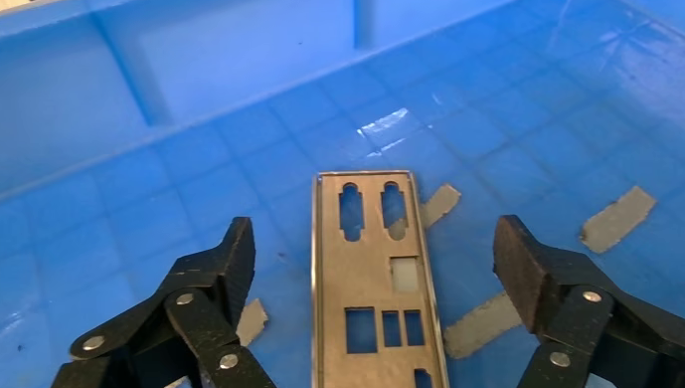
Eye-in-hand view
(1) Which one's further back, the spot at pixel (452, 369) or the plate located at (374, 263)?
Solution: My answer is the plate located at (374, 263).
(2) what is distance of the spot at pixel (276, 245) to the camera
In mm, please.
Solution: Maybe 244 mm.
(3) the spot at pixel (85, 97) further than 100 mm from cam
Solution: yes
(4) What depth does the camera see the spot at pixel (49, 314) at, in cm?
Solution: Somewhere near 22.1 cm.
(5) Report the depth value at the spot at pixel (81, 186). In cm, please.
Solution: 27.2 cm or so.
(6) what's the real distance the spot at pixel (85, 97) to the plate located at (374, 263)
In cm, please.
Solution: approx 19.2 cm
